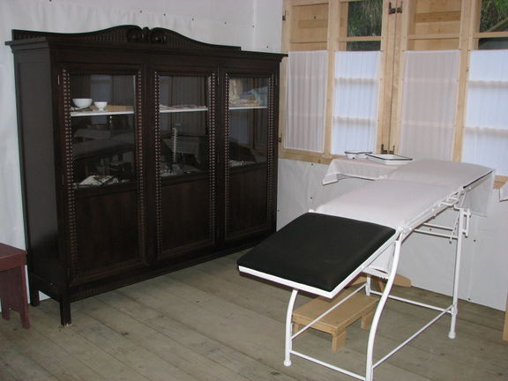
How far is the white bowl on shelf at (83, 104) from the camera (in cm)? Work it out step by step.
Opposite edges: (72, 101), (92, 101)
True span ≈ 12.2 cm
Span in the image = 92 − 72 = 20 px
Focal length ≈ 560 px
Distance = focal length × true span ÷ span in the image = 560 × 12.2 ÷ 20 = 341.6 cm
